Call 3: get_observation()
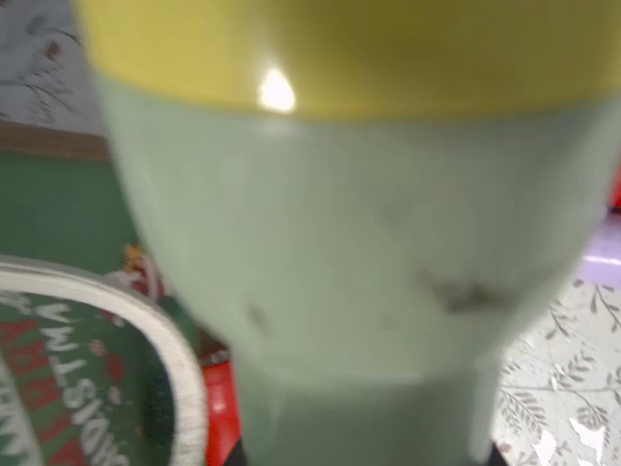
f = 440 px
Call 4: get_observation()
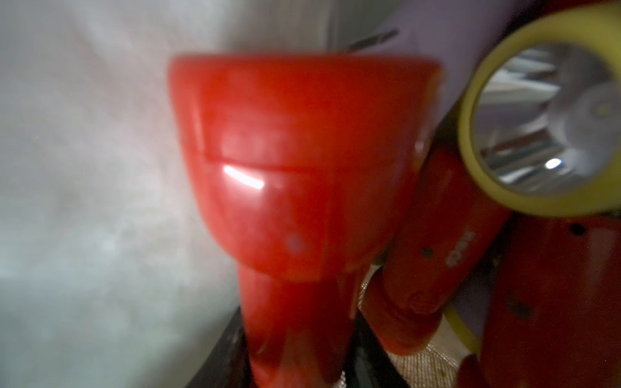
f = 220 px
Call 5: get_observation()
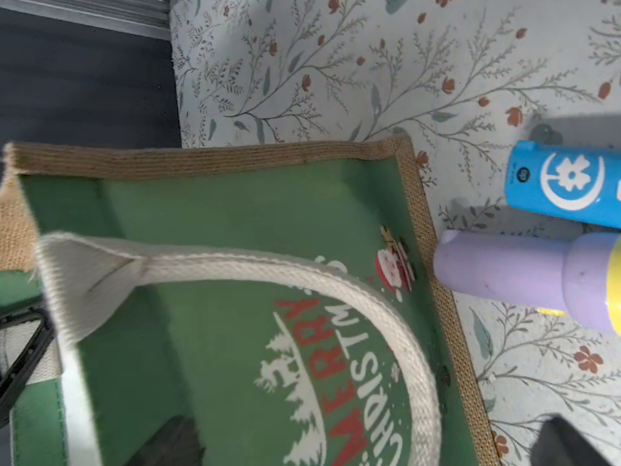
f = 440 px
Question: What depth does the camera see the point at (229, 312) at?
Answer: 191 mm.

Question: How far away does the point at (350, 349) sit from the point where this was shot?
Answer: 213 mm.

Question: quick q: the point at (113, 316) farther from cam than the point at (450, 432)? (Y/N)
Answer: N.

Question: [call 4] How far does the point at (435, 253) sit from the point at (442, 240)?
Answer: 8 mm.

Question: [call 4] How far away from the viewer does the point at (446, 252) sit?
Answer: 100 mm.

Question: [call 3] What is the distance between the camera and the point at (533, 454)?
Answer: 250 mm.

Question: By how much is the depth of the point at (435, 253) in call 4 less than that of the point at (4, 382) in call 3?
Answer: 91 mm.

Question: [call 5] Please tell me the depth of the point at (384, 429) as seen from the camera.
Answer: 214 mm.

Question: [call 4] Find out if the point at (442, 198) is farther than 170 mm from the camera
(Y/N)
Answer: N.

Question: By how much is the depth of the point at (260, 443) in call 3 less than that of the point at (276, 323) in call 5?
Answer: 133 mm.

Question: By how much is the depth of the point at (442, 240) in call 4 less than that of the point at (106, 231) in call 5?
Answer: 98 mm.

